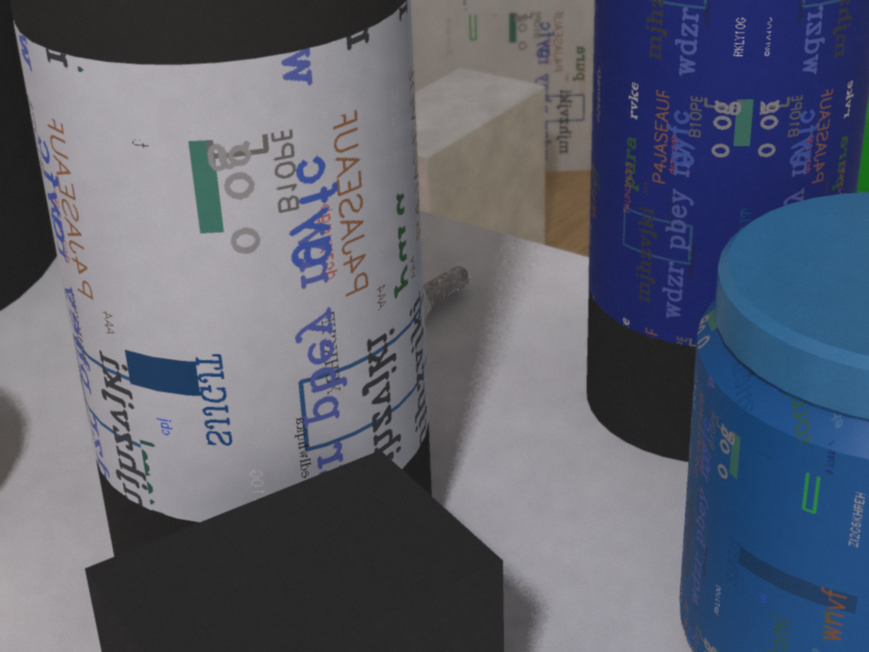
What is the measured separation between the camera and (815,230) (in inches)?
12.89

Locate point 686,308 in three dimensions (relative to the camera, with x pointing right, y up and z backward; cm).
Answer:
(7.0, 0.5, -40.3)

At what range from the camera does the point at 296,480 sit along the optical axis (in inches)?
13.42

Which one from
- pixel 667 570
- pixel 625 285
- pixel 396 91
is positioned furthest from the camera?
pixel 625 285

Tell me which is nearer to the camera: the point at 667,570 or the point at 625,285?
the point at 667,570

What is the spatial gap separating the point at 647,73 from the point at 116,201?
147 millimetres

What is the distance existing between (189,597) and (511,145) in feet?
6.811

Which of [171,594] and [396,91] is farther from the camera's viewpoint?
[396,91]

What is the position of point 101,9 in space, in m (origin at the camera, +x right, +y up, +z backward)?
(-0.065, 0.062, -0.284)

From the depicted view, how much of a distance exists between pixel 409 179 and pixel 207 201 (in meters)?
0.053

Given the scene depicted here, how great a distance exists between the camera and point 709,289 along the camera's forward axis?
0.398m

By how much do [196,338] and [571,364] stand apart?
0.186m

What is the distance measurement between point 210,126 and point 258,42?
0.066 feet

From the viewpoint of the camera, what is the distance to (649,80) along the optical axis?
1.237 ft

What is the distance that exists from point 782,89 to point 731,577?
0.415ft

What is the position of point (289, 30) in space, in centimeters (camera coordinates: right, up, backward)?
(-2.9, 5.9, -28.9)

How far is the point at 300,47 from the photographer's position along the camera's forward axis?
0.957ft

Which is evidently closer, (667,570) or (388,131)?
(388,131)

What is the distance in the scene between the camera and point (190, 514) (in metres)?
0.346

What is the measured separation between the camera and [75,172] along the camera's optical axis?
310mm

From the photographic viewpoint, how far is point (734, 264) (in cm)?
31.5

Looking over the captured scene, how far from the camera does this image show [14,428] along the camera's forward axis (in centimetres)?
45.6

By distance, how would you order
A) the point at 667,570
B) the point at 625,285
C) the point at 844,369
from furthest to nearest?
the point at 625,285 > the point at 667,570 > the point at 844,369
